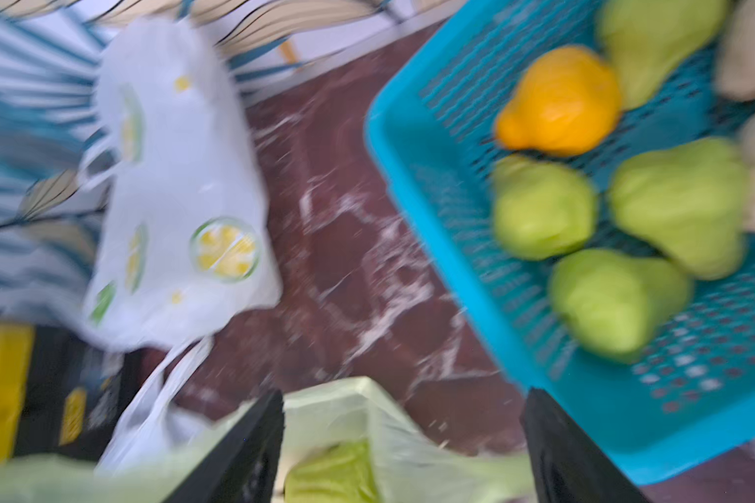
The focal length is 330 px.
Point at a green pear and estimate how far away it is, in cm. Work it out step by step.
Location: (678, 190)
Endpoints: (669, 149), (700, 278)
Span in the image = sqrt((700 - 669)**2 + (278 - 149)**2) = 133 px
Actual span ~ 8.4 cm
Distance from the camera = focal length * actual span / span in the image = 330 * 8.4 / 133 = 20.8 cm
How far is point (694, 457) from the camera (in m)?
0.15
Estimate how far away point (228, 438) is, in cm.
7.4
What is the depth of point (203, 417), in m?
0.43
